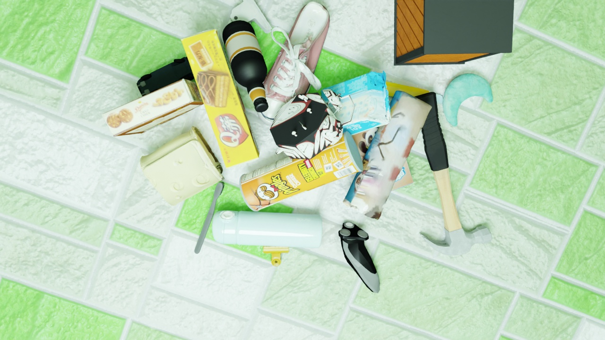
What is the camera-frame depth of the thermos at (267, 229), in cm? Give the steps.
Opposite edges: (212, 226), (322, 231)
True size across the view ≈ 21.2 cm
Apparent size = √((322 - 212)² + (231 - 226)²) = 110 px
Focal length ≈ 430 px
Depth = focal length × true size / apparent size = 430 × 21.2 / 110 = 82.9 cm
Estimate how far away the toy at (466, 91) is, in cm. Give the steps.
Opposite edges: (443, 112), (488, 81)
True size across the view ≈ 10.5 cm
Apparent size = √((488 - 443)² + (112 - 81)²) = 55 px
Depth = focal length × true size / apparent size = 430 × 10.5 / 55 = 82.1 cm
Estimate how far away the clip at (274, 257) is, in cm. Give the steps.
Opposite edges: (262, 250), (289, 250)
True size across the view ≈ 5.3 cm
Apparent size = 289 - 262 = 27 px
Depth = focal length × true size / apparent size = 430 × 5.3 / 27 = 84.4 cm
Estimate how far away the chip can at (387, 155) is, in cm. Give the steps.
Opposite edges: (415, 97), (360, 212)
True size across the view ≈ 23.3 cm
Apparent size = √((415 - 360)² + (212 - 97)²) = 127 px
Depth = focal length × true size / apparent size = 430 × 23.3 / 127 = 78.9 cm
